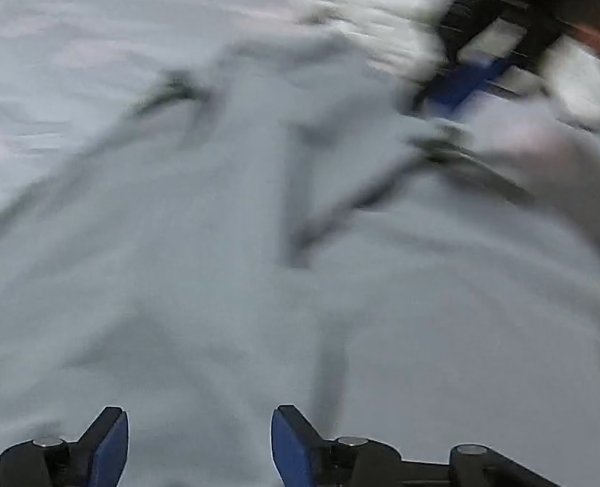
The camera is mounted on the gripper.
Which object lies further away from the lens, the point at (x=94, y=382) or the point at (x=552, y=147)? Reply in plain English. As for the point at (x=94, y=382) and the point at (x=552, y=147), the farther away is the point at (x=552, y=147).
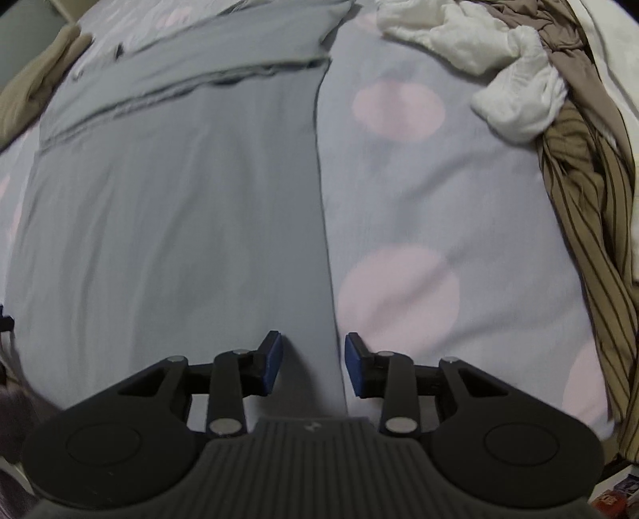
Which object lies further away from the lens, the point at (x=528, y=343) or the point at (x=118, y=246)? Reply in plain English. As for the point at (x=528, y=343) and the point at (x=118, y=246), the farther away is the point at (x=118, y=246).
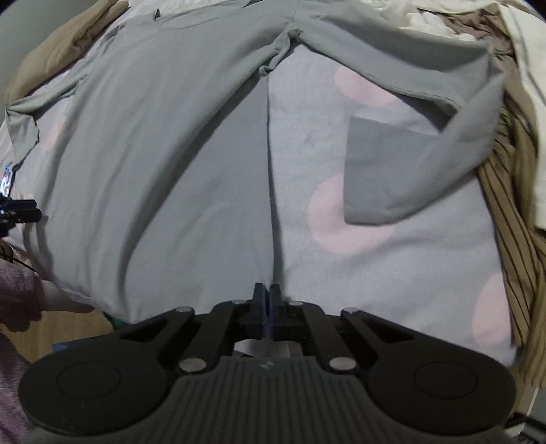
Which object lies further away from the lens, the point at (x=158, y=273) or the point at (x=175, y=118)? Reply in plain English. As for the point at (x=158, y=273) and the point at (x=175, y=118), the farther away is the point at (x=175, y=118).
